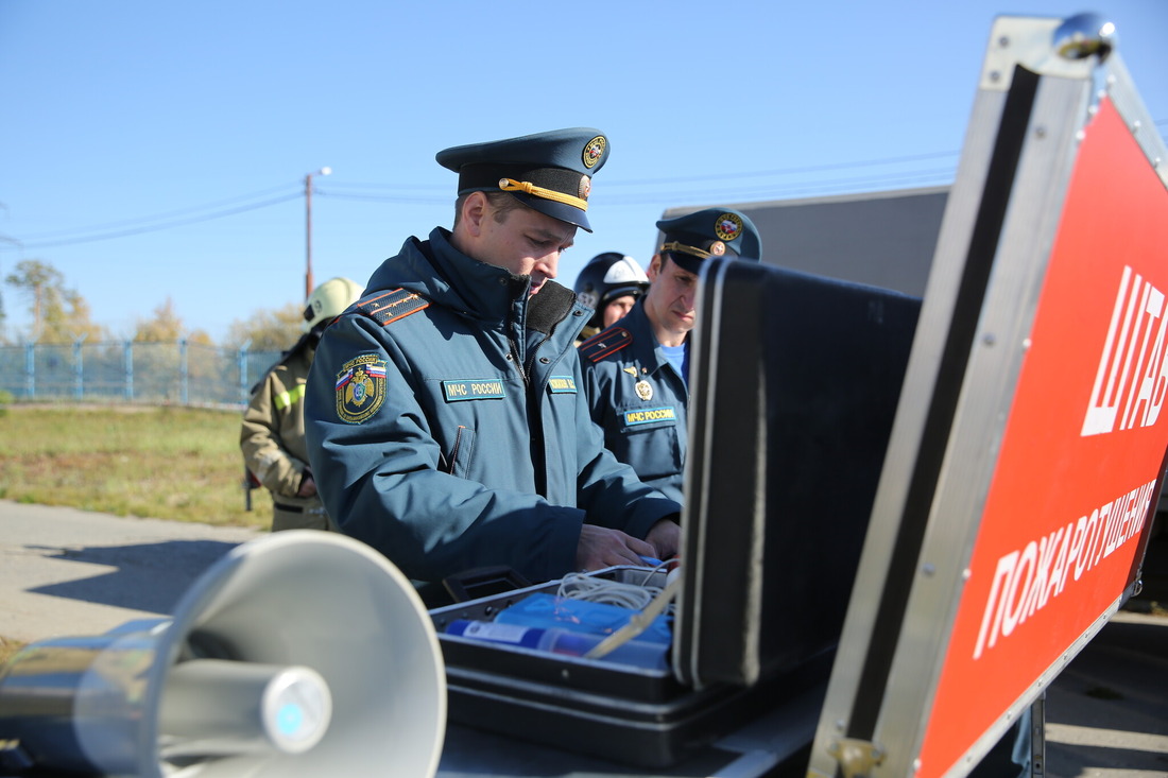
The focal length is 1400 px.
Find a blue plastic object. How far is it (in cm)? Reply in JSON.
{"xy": [561, 642], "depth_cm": 173.4}
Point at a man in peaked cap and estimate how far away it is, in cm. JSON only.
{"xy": [481, 386], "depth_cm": 228.9}
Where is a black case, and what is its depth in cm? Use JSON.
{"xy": [735, 526], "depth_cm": 162.2}
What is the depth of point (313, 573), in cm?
156.0
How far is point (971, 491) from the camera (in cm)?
155.4
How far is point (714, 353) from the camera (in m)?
1.609
